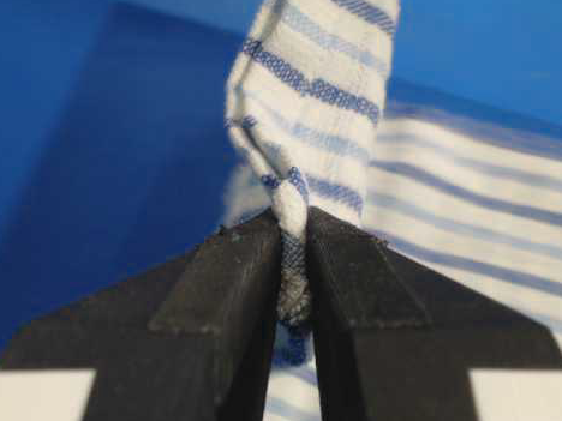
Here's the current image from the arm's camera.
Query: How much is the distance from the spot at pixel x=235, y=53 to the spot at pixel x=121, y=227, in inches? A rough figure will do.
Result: 3 in
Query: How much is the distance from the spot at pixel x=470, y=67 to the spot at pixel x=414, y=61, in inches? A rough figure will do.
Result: 1 in
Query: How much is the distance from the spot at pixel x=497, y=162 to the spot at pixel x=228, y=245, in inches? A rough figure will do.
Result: 7 in
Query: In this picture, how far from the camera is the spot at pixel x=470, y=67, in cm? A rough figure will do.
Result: 30 cm
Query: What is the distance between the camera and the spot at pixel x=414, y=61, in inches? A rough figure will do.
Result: 12 in
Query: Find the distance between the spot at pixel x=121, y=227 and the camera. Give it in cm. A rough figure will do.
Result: 26 cm
